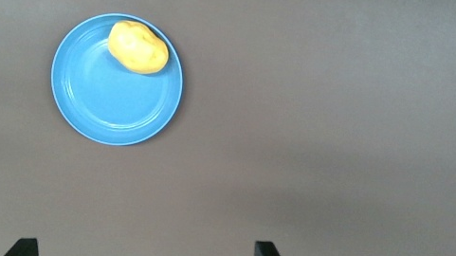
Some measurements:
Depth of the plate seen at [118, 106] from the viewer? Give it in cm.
Its depth is about 57.5 centimetres.
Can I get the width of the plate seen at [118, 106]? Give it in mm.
The plate seen at [118, 106]: about 200 millimetres.
